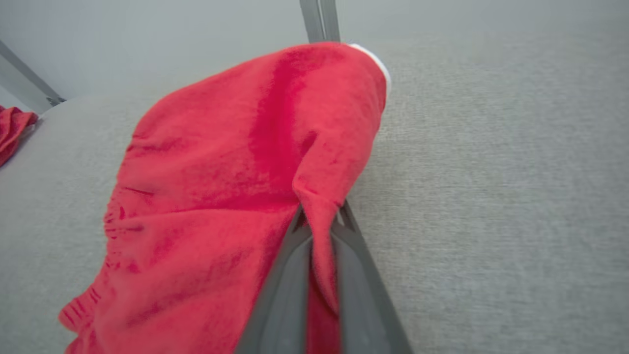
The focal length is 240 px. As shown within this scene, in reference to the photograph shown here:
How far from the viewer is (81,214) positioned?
195 mm

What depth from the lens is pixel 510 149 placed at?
0.492 feet

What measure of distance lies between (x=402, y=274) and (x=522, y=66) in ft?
0.690

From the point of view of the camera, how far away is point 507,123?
0.533 ft

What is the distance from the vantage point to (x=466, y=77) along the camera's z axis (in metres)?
0.202

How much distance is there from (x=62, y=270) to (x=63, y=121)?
0.282m

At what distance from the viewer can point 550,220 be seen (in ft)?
0.397

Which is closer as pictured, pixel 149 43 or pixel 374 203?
pixel 374 203

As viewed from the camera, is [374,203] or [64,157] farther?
[64,157]

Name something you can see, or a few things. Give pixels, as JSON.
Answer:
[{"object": "red fabric", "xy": [236, 162]}]

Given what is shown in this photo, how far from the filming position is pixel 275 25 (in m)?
0.557

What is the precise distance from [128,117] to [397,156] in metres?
0.307

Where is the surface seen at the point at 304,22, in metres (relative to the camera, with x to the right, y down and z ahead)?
(-0.020, -0.346, 0.542)

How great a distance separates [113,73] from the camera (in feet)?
2.406

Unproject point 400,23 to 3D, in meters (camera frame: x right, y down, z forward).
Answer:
(0.186, -0.326, 0.512)

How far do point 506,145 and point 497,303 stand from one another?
0.098 metres

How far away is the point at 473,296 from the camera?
10.9 centimetres

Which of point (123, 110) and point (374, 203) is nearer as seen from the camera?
point (374, 203)
